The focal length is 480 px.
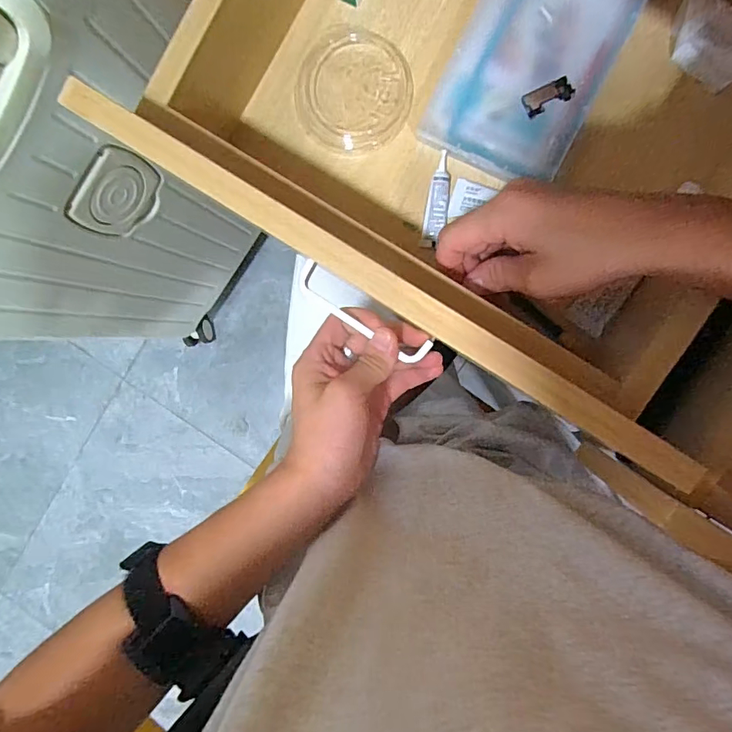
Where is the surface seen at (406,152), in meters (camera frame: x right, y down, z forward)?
(0.031, -0.163, 0.363)

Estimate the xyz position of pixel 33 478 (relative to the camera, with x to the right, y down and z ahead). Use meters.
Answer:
(-0.755, 0.255, 1.082)

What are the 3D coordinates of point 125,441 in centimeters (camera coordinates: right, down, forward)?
(-53.2, 16.8, 105.7)

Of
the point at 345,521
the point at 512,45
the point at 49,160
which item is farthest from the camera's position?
the point at 49,160

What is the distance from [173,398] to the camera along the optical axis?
102.6cm

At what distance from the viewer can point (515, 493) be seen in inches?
11.97

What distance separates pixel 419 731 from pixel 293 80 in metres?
0.41

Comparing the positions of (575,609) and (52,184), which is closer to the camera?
(575,609)

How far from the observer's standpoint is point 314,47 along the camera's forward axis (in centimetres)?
36.3

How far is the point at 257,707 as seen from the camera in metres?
0.18

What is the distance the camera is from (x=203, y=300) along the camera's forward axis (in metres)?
0.87

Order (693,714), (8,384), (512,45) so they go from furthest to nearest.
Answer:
(8,384), (512,45), (693,714)

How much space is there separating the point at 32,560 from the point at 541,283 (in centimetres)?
128.9

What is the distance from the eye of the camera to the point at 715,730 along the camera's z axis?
15.9 cm

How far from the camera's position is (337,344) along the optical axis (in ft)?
1.08

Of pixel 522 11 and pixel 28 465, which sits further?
pixel 28 465

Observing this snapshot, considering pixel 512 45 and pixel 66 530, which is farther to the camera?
pixel 66 530

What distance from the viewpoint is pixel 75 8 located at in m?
0.38

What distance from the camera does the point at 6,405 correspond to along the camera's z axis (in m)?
1.08

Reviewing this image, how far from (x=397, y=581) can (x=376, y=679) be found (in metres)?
0.07

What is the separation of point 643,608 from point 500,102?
13.00 inches

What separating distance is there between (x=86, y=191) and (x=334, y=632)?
0.50 metres
